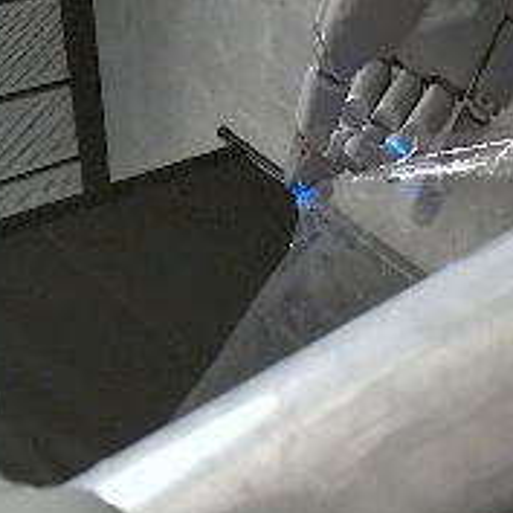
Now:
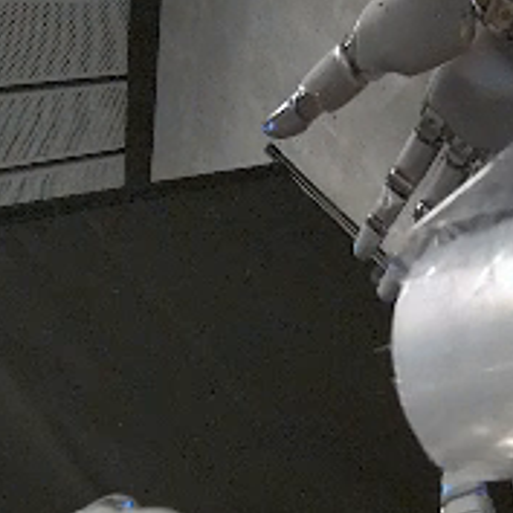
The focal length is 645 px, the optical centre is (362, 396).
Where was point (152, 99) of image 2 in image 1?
[98, 100]
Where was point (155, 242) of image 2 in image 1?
[116, 244]
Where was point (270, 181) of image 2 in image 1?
[228, 164]
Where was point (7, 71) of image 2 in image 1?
out of view
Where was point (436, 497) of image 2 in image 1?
hidden
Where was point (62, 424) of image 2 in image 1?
[46, 444]
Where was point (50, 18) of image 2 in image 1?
out of view
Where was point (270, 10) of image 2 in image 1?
out of view
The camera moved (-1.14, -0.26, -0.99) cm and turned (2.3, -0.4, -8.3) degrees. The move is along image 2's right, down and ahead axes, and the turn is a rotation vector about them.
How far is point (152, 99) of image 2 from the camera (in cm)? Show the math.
Match in image 1: (98, 100)
Lens distortion: small, but non-square pixels can throw off triangulation
Depth ~ 170.3 cm
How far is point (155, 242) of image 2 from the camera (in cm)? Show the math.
Match in image 1: (116, 244)
Lens distortion: small, but non-square pixels can throw off triangulation
Depth ~ 86.1 cm
